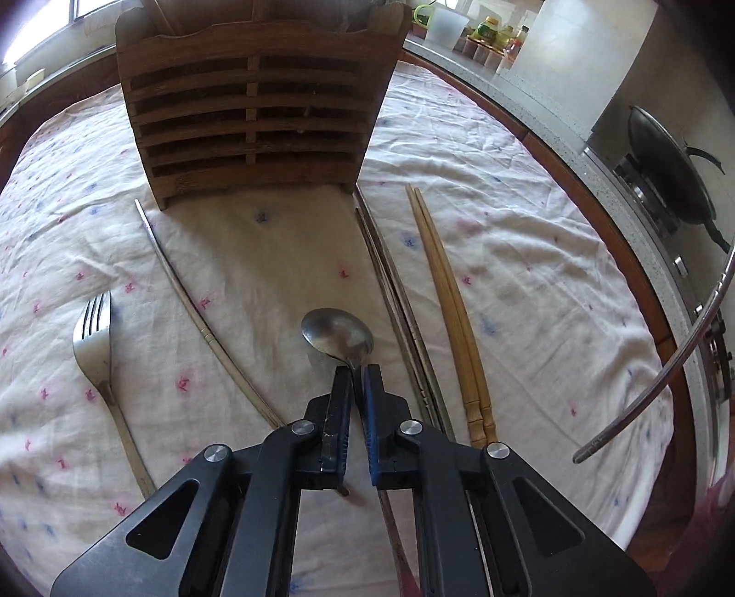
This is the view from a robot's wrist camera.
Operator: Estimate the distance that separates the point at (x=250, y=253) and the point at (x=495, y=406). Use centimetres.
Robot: The distance is about 16.3 centimetres.
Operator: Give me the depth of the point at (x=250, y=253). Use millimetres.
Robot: 149 millimetres or so.
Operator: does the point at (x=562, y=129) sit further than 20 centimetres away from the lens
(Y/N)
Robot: Y
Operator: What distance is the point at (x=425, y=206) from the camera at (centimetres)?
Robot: Close to 20.3 centimetres.
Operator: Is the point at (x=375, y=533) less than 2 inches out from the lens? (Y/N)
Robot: N
